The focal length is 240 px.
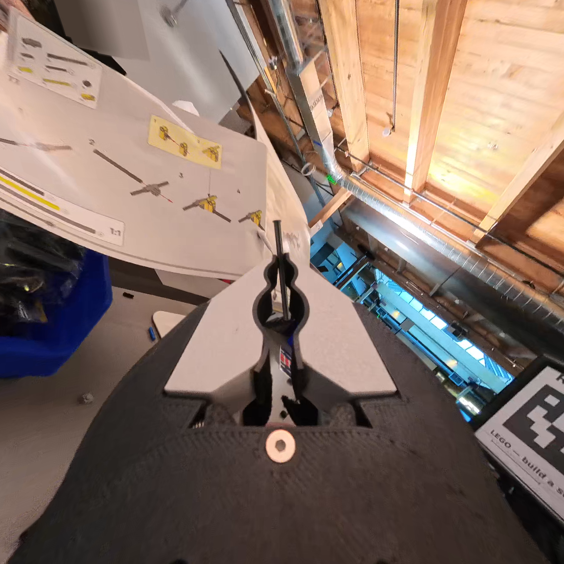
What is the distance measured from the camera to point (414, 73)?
2.78m

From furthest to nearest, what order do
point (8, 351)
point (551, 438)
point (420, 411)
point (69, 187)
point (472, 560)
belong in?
point (551, 438) > point (69, 187) > point (8, 351) > point (420, 411) > point (472, 560)

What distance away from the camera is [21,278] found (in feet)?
0.60

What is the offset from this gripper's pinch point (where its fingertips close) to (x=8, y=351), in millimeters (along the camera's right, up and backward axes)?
(-193, -65, -15)

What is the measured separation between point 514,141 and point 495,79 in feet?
2.27

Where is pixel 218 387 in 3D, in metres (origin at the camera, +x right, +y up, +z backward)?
(-0.017, -0.028, -0.064)

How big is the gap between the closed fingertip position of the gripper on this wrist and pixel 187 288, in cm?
49.9

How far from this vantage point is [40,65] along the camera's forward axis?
0.20 meters

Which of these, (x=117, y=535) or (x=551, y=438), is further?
(x=551, y=438)

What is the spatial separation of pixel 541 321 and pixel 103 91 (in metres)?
5.05

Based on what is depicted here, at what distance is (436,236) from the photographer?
12.308ft

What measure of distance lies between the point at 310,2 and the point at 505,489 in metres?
4.85

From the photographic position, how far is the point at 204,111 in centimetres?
413.0

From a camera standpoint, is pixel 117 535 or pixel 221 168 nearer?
pixel 117 535

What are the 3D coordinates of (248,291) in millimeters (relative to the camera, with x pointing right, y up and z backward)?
(-14, -4, -101)

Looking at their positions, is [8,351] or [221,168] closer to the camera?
[8,351]

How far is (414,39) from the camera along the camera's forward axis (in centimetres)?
249.0

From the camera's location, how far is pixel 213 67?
3.79 meters

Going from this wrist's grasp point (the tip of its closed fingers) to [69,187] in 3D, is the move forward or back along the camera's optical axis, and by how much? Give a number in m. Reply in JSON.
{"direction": "forward", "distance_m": 0.035}

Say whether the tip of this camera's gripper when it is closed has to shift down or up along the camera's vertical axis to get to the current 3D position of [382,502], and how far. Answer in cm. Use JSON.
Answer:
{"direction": "down", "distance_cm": 5.4}

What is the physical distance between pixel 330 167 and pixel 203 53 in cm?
265.5

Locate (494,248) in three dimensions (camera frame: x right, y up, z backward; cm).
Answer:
(333.3, 51.8, -370.6)

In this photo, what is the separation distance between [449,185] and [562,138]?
193.5 cm

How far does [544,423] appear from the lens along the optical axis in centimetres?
56.2

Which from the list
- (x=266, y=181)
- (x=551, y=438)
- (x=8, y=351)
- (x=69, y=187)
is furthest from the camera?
(x=551, y=438)

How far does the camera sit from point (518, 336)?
11.781 feet

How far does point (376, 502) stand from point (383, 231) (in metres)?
5.15
